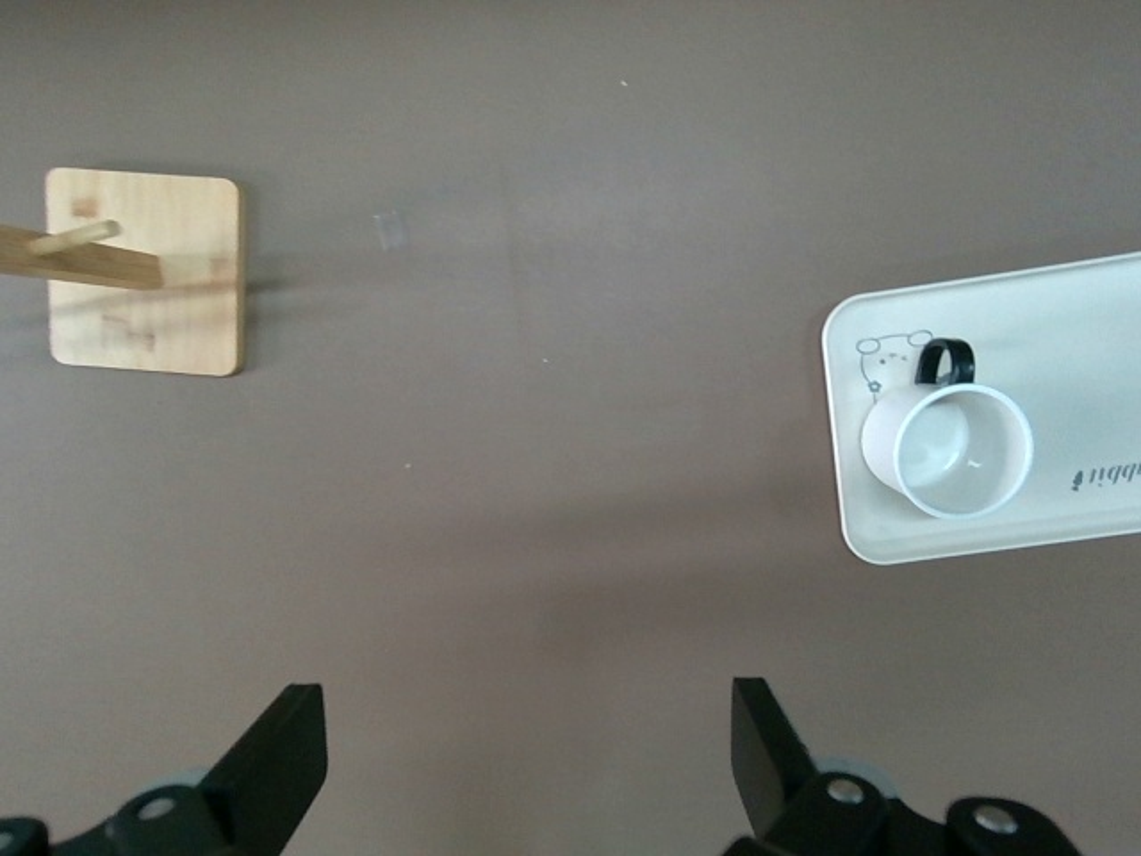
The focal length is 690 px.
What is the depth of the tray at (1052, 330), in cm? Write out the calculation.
Actual size ≈ 22.1 cm
Edges: (977, 278), (1010, 547)
Size in pixels = √((1010 - 977)² + (547 - 278)²) = 271 px
Distance from the camera = focal length · actual size / size in pixels = 690 · 22.1 / 271 = 56.3 cm
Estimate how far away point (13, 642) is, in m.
0.62
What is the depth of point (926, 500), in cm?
52.3
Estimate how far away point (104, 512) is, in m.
0.60
